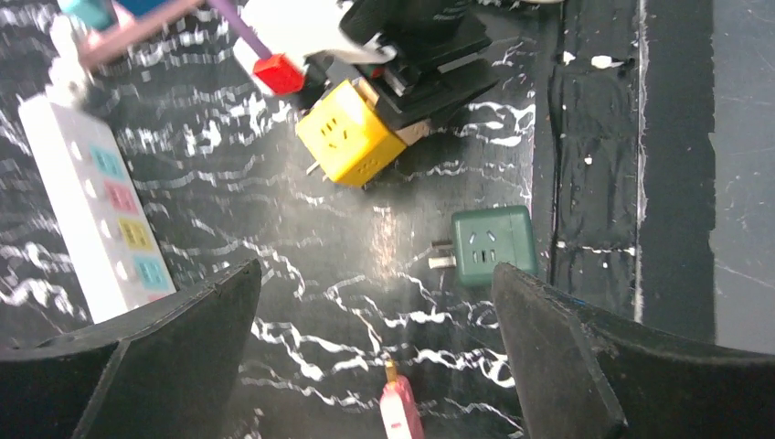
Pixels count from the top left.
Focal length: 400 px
**Question:** For the dark green adapter to switch to the other side of the gripper, must it move left or right in the camera's view?
1. right
2. left
**Answer:** 2

**Question:** Starting at the yellow cube socket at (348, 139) in the picture, which horizontal direction leads toward the dark green adapter, right or left?
1. left
2. right
**Answer:** 2

